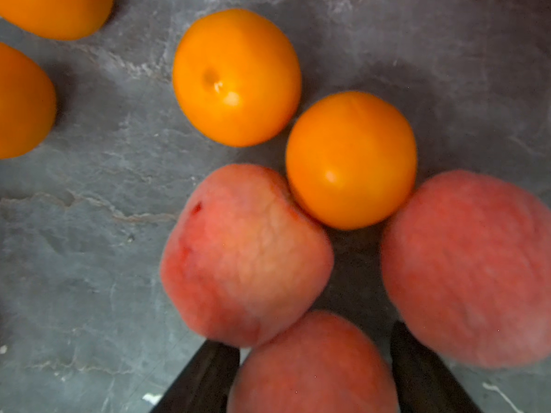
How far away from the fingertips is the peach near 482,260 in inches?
2.2
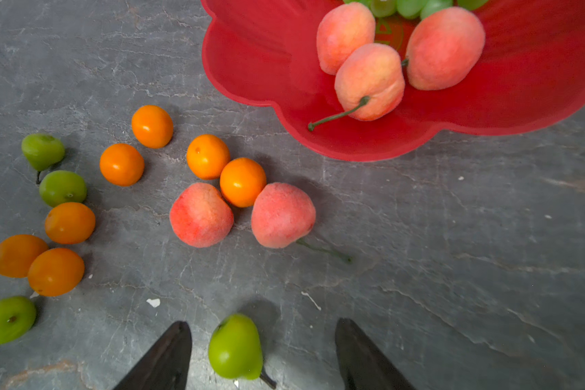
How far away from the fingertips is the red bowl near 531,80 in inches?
7.0
